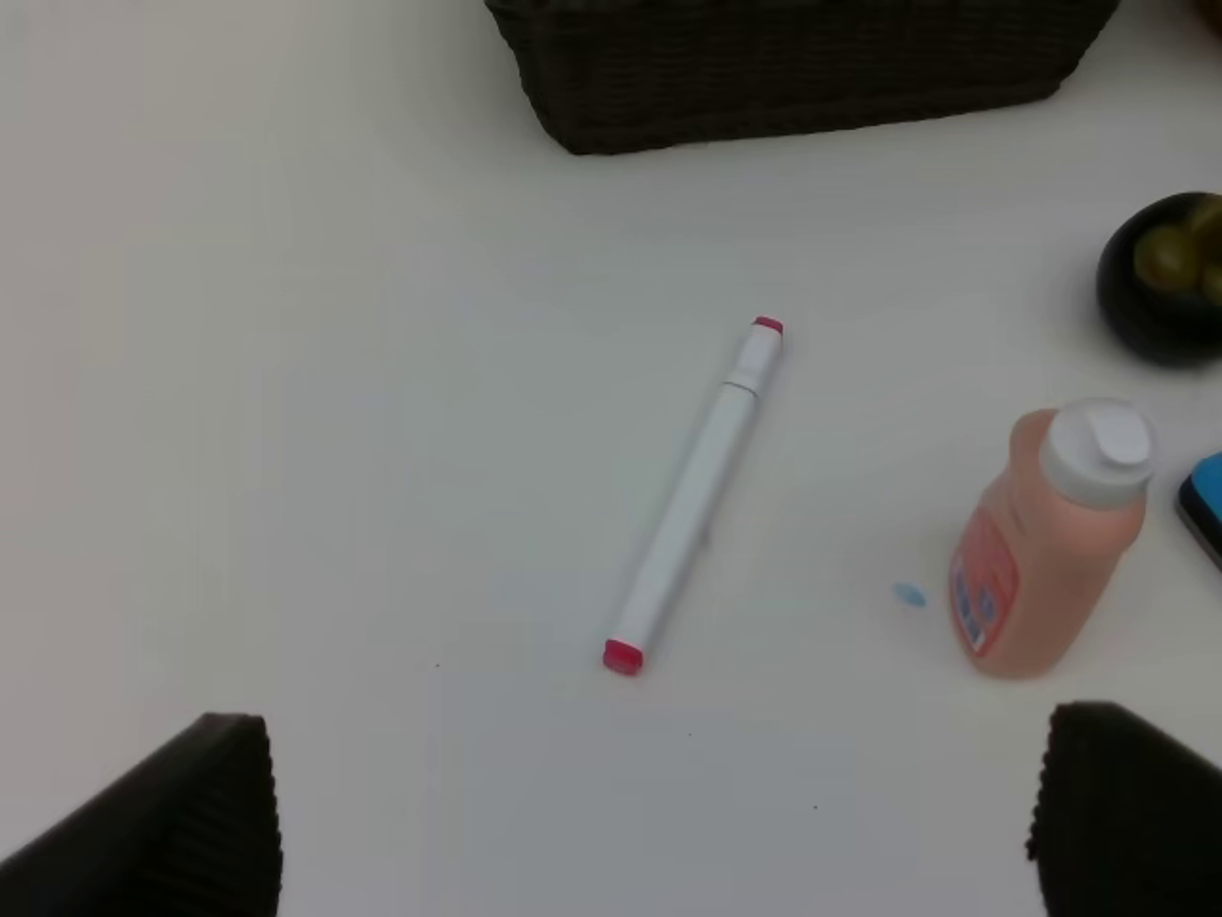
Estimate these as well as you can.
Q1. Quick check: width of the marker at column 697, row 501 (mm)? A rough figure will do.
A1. I'd put it at 16 mm.

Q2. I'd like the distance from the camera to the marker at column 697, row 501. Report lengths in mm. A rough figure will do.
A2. I'd estimate 393 mm.

